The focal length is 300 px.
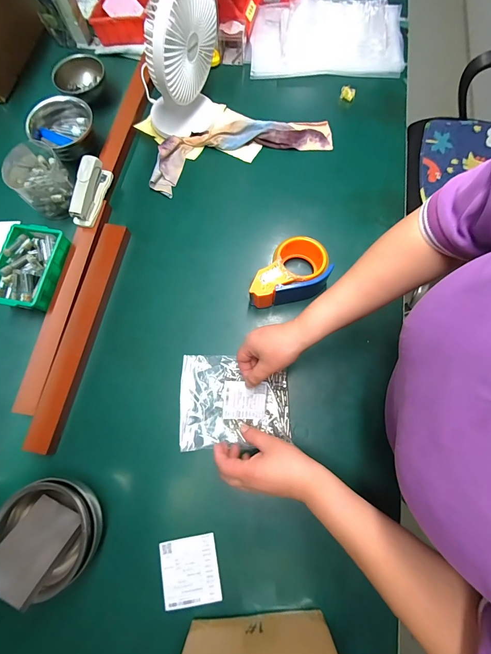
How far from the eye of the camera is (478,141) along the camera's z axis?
950 millimetres

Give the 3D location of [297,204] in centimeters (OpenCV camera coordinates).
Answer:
(10.3, -24.2, 58.3)

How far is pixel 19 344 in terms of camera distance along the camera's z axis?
515mm

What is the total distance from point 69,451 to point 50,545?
134 millimetres

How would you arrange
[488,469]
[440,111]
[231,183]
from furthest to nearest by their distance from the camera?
[440,111] → [231,183] → [488,469]

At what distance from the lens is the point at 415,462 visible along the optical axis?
0.747 feet

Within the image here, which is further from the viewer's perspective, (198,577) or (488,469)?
(198,577)

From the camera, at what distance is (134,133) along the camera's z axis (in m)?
0.603

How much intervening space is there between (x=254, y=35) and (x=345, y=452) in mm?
939

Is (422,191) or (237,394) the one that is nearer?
(237,394)

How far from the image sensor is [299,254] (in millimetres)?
526

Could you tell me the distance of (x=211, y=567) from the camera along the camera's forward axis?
418 millimetres

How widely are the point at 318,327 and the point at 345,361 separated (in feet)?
0.534

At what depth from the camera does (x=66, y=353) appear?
0.510m

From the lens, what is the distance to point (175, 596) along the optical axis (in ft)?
1.335

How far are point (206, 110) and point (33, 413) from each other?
0.684 metres

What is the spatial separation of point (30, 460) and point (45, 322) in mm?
225

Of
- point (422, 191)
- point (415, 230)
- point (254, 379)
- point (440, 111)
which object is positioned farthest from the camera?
point (440, 111)

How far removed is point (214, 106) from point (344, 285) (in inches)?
21.76

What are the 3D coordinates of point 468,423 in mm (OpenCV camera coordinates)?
(144, 63, 194)

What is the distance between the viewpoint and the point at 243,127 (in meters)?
0.596

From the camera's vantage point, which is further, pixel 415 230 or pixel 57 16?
pixel 57 16

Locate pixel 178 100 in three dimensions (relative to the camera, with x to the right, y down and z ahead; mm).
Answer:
(-122, -412, 530)
